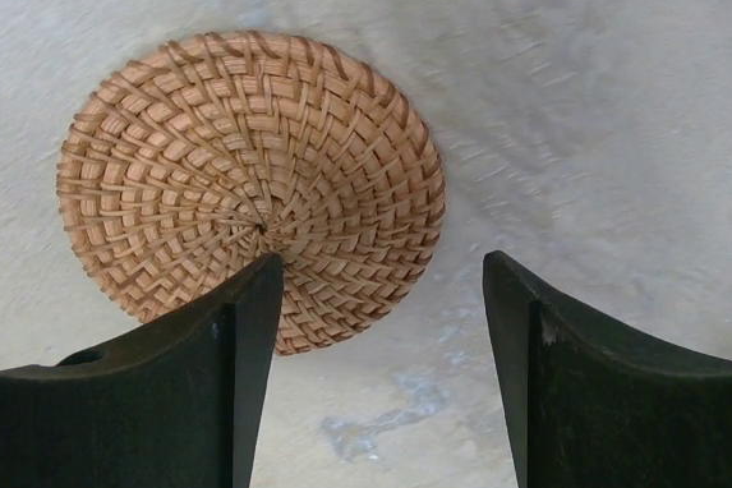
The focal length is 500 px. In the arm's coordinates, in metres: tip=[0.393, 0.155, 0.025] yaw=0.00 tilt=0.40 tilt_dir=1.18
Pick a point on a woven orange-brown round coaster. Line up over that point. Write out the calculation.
Woven orange-brown round coaster: at (231, 148)
Spot straight below the gripper: (380, 250)
Error right in the picture ≈ -0.039 m
Error up in the picture ≈ 0.036 m
Picture right, in the arm's axes = (cos(yaw), sin(yaw)) = (cos(0.00), sin(0.00)) = (1.000, 0.000)
Picture up, in the arm's axes = (-sin(yaw), cos(yaw)) = (0.000, 1.000)
Move = error right · picture right + error up · picture up = -0.039 · (1.000, 0.000) + 0.036 · (0.000, 1.000) = (-0.039, 0.036) m
Goal = tip + move = (0.393, 0.155) + (-0.039, 0.036) = (0.354, 0.191) m
Distance to move = √((-0.039)² + 0.036²) = 0.053 m
Lined up to begin with (within 0.02 m)? 0.053 ≥ 0.02, so no
